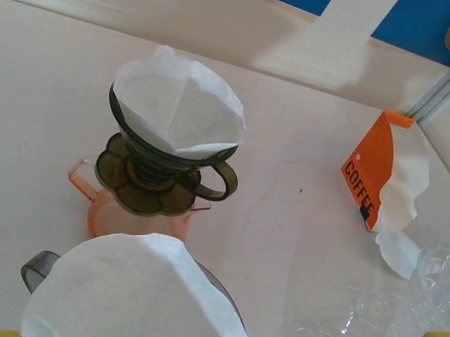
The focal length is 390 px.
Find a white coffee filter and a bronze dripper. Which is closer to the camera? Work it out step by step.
White coffee filter: at (136, 336), depth: about 21.2 cm
Bronze dripper: at (151, 172), depth: about 31.3 cm
Comparison: 21.2 < 31.3
Closer: white coffee filter
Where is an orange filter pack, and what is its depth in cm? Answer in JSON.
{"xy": [364, 172], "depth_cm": 60.3}
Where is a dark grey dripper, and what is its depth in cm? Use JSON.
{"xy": [37, 267], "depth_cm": 18.4}
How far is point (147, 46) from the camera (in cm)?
63.4
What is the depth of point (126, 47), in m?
0.607
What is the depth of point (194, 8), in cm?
63.0
